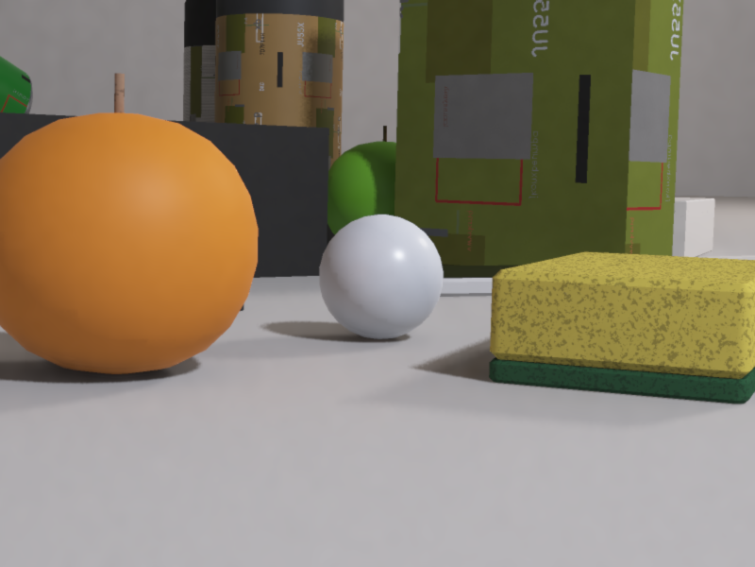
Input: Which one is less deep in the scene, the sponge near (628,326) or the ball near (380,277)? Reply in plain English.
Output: Between the sponge near (628,326) and the ball near (380,277), the one that comes first in depth is the sponge.
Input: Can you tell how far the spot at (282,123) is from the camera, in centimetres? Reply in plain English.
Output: Measured from the camera, the spot at (282,123) is 84.1 cm away.
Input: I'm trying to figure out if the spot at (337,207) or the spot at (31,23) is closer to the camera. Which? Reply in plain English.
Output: Of the spot at (337,207) and the spot at (31,23), nearest the camera position is the spot at (337,207).
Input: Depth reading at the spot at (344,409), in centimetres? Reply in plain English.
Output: The spot at (344,409) lies at roughly 28.7 cm from the camera.
